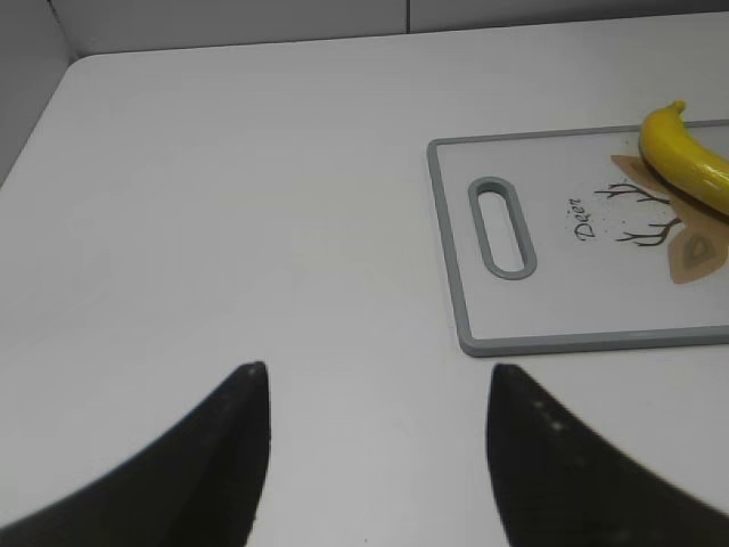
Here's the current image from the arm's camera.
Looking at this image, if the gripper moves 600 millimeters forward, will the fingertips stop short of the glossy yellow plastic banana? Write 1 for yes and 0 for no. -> 0
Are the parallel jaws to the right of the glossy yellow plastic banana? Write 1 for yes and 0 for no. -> 0
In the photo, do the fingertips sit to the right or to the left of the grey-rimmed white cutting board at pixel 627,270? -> left
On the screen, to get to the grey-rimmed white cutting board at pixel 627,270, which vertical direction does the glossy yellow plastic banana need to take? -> down
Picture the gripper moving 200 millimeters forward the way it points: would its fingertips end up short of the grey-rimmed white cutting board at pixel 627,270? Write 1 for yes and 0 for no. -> 1
